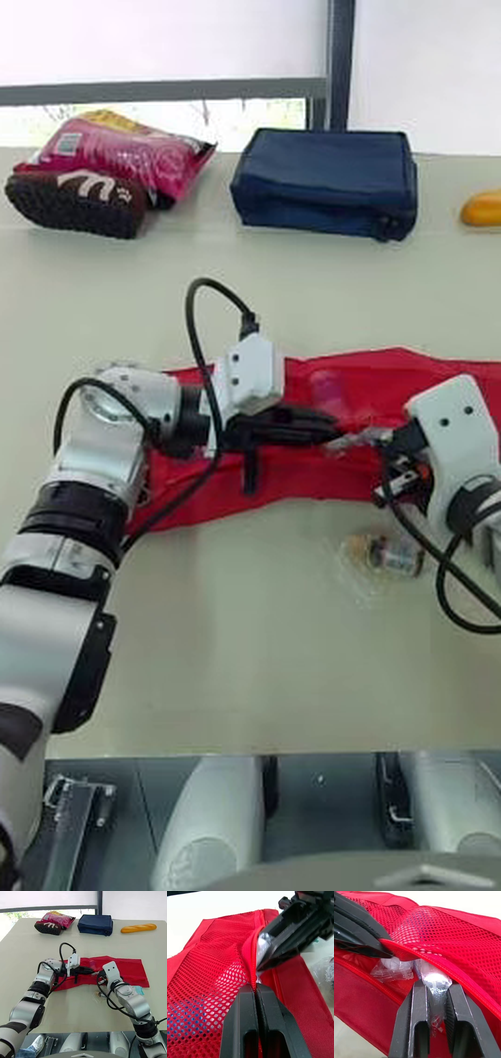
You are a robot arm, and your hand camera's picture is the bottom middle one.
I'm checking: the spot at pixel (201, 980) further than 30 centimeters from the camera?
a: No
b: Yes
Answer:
a
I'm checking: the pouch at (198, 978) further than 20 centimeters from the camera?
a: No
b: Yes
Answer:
a
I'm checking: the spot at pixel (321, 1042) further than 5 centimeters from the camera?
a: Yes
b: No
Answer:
a
